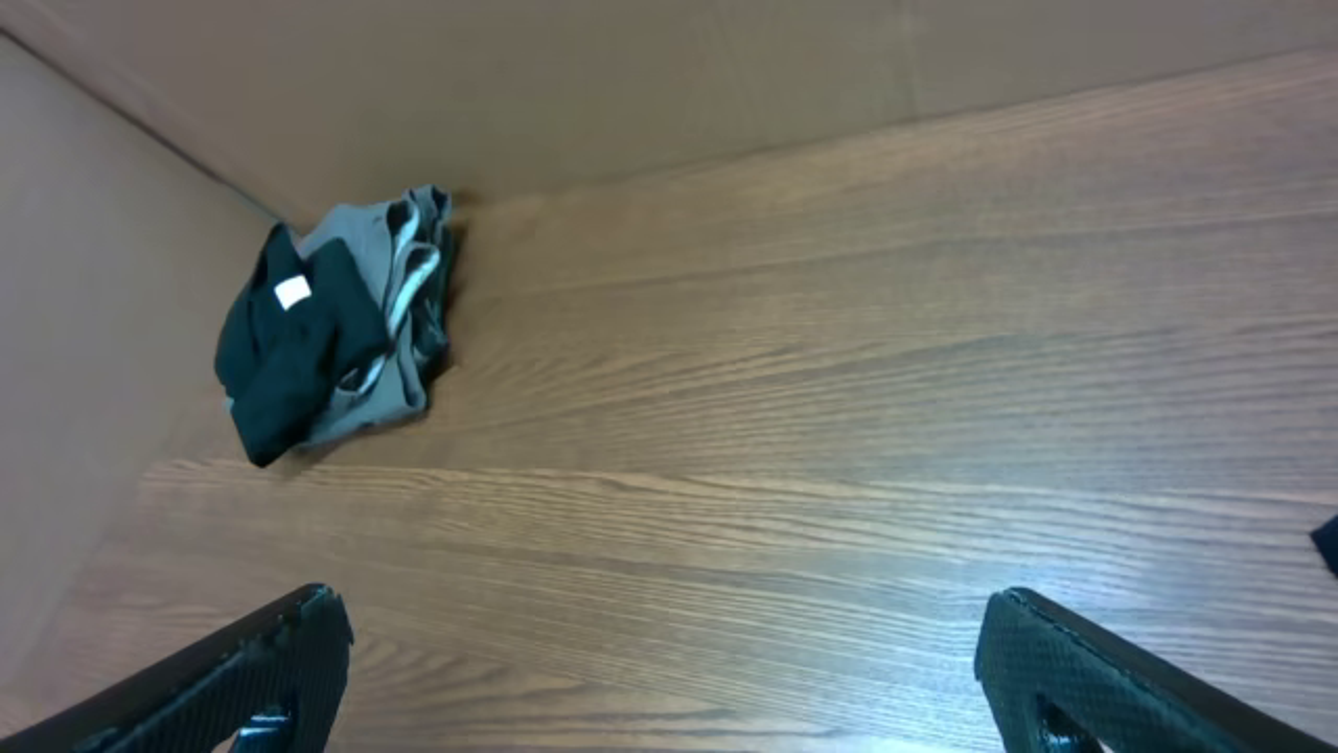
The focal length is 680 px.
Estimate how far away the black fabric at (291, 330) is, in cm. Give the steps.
Physical size ≈ 19.5 cm
Endpoints: (231, 395), (354, 264)
Apparent size = √((354 − 231)² + (395 − 264)²) = 180 px
Depth = focal length × physical size / apparent size = 680 × 19.5 / 180 = 73.7 cm
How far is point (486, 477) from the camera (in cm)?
63.3
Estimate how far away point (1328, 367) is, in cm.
40.9
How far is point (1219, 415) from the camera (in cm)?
41.8
